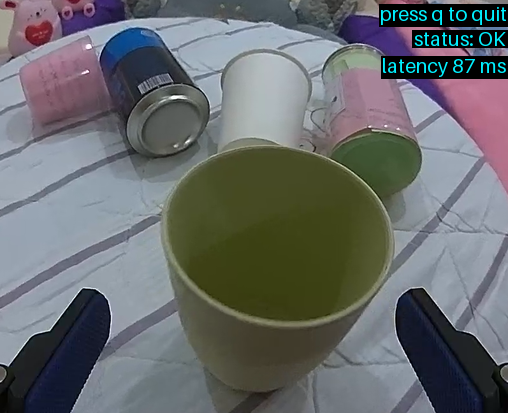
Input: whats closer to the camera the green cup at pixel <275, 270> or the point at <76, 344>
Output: the point at <76, 344>
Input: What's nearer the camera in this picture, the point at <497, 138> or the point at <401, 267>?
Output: the point at <401, 267>
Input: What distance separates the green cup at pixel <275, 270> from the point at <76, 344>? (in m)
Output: around 0.118 m
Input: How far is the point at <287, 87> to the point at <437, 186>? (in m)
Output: around 0.147 m
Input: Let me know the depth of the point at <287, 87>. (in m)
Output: around 0.270 m
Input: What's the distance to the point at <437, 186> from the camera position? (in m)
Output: around 0.297 m
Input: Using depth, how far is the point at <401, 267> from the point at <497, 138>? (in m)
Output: around 0.562 m
